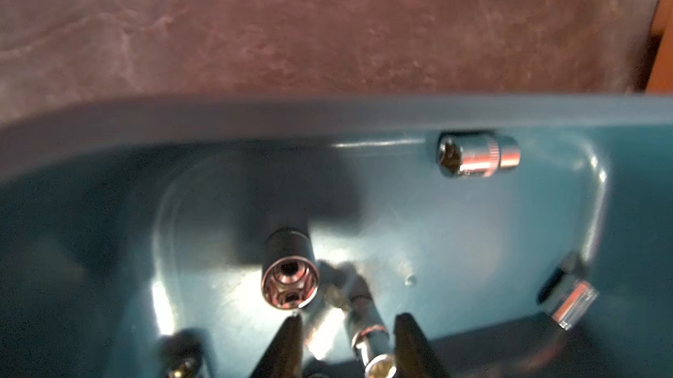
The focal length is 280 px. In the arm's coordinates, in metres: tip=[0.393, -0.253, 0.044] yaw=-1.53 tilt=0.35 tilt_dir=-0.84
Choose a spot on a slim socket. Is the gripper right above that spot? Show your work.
Slim socket: at (373, 349)
Where the gripper would land: (331, 279)
Gap right in the picture ≈ 0.010 m
Gap up in the picture ≈ -0.014 m
Picture right, in the arm's axes = (cos(yaw), sin(yaw)) = (cos(-1.53), sin(-1.53)) = (0.041, -0.999)
Picture up, in the arm's axes = (-sin(yaw), cos(yaw)) = (0.999, 0.041)
Move = gap right * picture right + gap up * picture up = 0.010 * (0.041, -0.999) + (-0.014) * (0.999, 0.041) = (-0.014, -0.011) m
Target = tip + move = (0.393, -0.253) + (-0.014, -0.011) = (0.379, -0.264) m
Length of the move = sqrt((-0.014)^2 + (-0.011)^2) = 0.018 m
Lined up (within 0.02 m)? 0.018 < 0.02, so yes
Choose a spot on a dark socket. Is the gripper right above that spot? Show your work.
Dark socket: at (290, 272)
Where the gripper would land: (331, 279)
Gap right in the picture ≈ -0.018 m
Gap up in the picture ≈ 0.018 m
Picture right, in the arm's axes = (cos(yaw), sin(yaw)) = (cos(-1.53), sin(-1.53)) = (0.041, -0.999)
Picture up, in the arm's axes = (-sin(yaw), cos(yaw)) = (0.999, 0.041)
Move = gap right * picture right + gap up * picture up = -0.018 * (0.041, -0.999) + 0.018 * (0.999, 0.041) = (0.017, 0.019) m
Target = tip + move = (0.393, -0.253) + (0.017, 0.019) = (0.410, -0.234) m
Length of the move = sqrt(0.017^2 + 0.019^2) = 0.025 m
Lined up (within 0.02 m)? 0.025 >= 0.02, so no
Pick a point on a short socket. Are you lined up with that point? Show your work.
Short socket: at (479, 153)
Where the gripper would land: (331, 279)
Gap right in the picture ≈ 0.057 m
Gap up in the picture ≈ 0.052 m
Picture right, in the arm's axes = (cos(yaw), sin(yaw)) = (cos(-1.53), sin(-1.53)) = (0.041, -0.999)
Picture up, in the arm's axes = (-sin(yaw), cos(yaw)) = (0.999, 0.041)
Move = gap right * picture right + gap up * picture up = 0.057 * (0.041, -0.999) + 0.052 * (0.999, 0.041) = (0.054, -0.055) m
Target = tip + move = (0.393, -0.253) + (0.054, -0.055) = (0.447, -0.308) m
Length of the move = sqrt(0.054^2 + (-0.055)^2) = 0.077 m
Lined up (within 0.02 m)? 0.077 >= 0.02, so no
